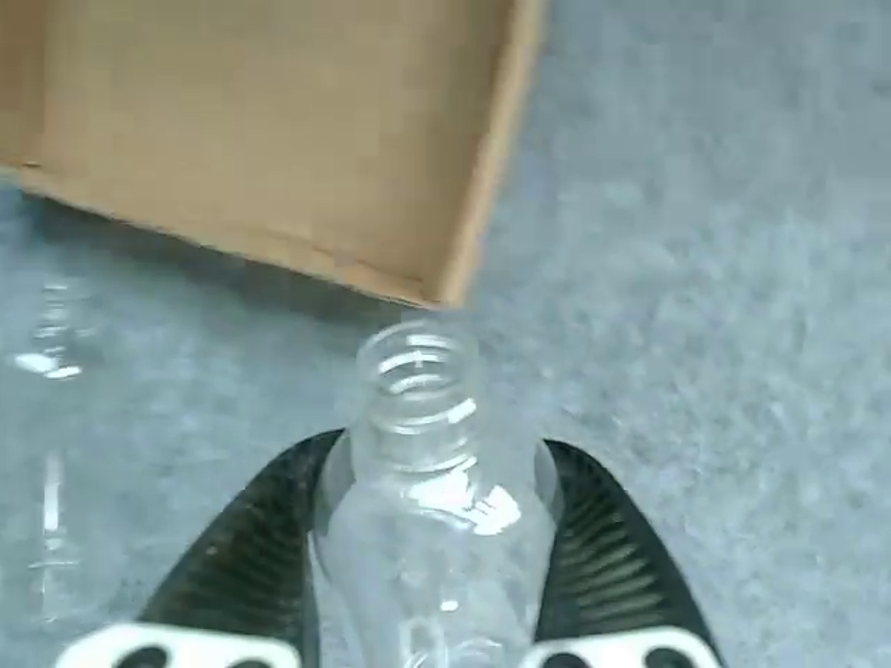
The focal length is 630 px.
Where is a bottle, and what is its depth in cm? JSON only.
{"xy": [60, 574], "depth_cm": 23.2}
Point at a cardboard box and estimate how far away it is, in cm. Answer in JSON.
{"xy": [320, 138], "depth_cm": 20.5}
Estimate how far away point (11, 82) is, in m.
0.184
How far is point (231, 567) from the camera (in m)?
0.085
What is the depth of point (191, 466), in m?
0.226
